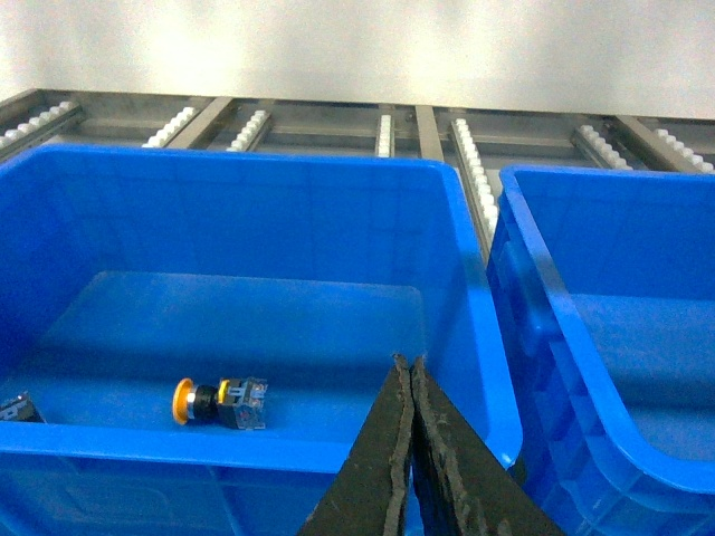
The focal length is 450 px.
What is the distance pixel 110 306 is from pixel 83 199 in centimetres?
11.9

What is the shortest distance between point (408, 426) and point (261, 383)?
1.097ft

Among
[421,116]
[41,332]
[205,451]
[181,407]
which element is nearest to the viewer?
[205,451]

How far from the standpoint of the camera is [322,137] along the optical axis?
3.375 ft

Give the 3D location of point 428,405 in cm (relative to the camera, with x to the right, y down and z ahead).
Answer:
(1.2, 2.3, 8.4)

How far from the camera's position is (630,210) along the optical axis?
1.526 feet

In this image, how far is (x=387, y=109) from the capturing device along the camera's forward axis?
1.01 m

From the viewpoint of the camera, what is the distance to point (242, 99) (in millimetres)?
1022

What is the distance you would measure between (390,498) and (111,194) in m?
0.51

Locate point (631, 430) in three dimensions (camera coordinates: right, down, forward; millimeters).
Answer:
(129, 72, 217)

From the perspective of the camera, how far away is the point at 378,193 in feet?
1.50

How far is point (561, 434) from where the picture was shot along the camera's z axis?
11.15 inches

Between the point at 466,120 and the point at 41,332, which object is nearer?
the point at 41,332

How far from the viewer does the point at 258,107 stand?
1.02 m

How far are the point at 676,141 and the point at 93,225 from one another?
1139 mm

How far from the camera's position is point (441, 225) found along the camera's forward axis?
1.374ft

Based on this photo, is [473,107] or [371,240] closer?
[371,240]
